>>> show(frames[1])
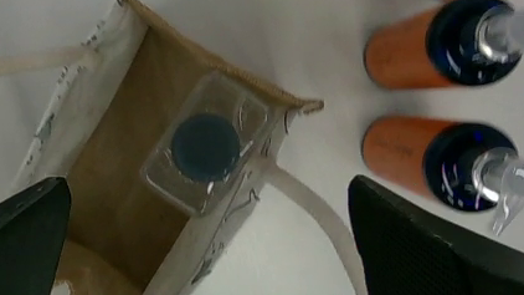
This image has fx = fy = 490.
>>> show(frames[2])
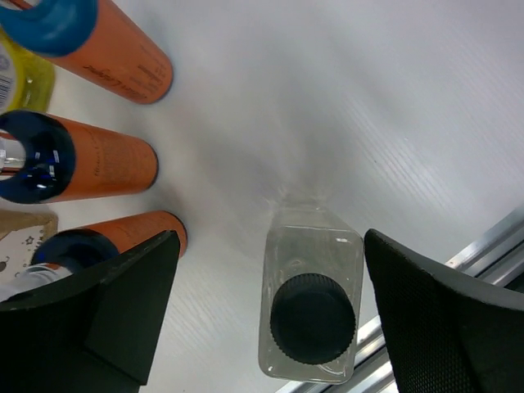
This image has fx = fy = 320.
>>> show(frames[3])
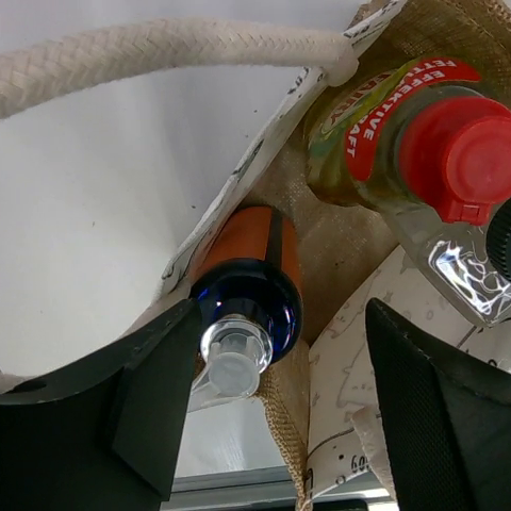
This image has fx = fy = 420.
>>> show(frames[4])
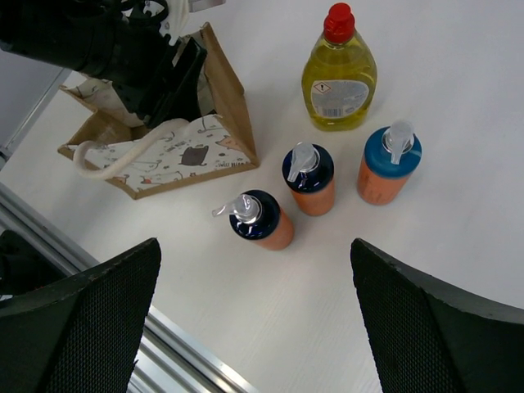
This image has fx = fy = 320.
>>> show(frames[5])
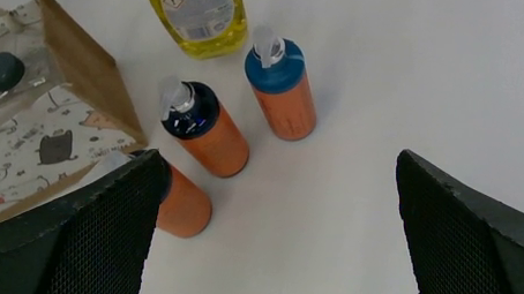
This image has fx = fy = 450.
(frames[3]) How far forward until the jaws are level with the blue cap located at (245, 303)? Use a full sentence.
Along the gripper's pointing direction, the blue cap located at (245, 303) lies ahead of the fingertips by 18 millimeters.
